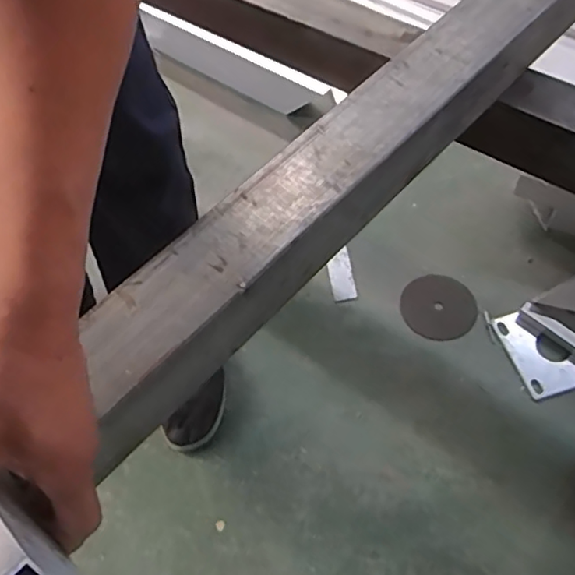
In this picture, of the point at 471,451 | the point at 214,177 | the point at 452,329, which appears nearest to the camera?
the point at 471,451

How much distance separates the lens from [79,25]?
273 mm

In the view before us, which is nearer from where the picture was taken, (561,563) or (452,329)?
(561,563)

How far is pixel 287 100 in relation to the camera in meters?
1.152

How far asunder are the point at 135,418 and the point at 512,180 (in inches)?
32.69

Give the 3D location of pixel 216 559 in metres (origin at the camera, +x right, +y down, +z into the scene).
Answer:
(-0.092, 0.354, 0.763)

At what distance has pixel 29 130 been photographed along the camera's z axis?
274mm

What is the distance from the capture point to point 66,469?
1.000 ft

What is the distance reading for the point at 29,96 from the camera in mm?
270

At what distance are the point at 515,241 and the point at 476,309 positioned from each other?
0.505 ft

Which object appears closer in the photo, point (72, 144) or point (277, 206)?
point (72, 144)

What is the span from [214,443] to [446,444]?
32.9cm

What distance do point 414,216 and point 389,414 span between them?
36.1 cm

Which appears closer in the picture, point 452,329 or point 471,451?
point 471,451

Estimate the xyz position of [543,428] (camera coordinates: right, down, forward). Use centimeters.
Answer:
(35.7, 19.7, 81.6)

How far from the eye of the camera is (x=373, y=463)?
0.810 meters

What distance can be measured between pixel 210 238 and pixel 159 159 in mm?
172

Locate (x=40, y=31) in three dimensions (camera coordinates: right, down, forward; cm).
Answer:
(-11.3, -11.7, 26.4)

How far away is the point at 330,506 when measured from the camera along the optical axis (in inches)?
30.85

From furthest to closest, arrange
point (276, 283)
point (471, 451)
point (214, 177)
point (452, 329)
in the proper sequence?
point (214, 177) > point (452, 329) > point (471, 451) > point (276, 283)

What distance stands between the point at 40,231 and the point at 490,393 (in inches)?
28.70

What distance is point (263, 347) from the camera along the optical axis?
901 millimetres

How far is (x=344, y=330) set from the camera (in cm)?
91.9
